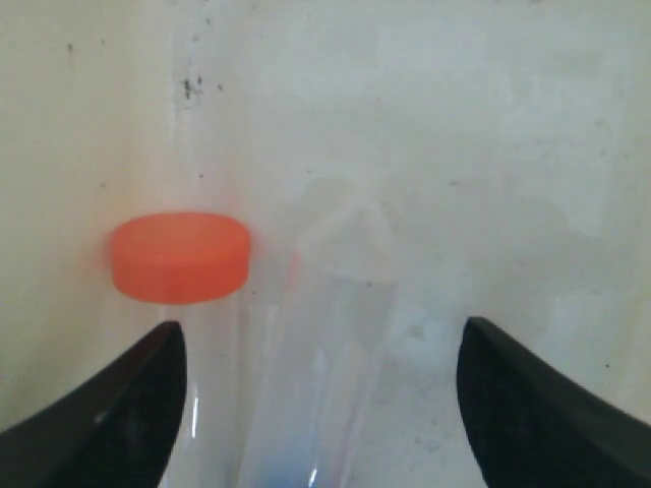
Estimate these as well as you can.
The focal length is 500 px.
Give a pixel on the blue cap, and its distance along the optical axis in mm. can't see any blue cap
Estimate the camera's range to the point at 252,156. about 134 mm
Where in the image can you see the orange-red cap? 179,255
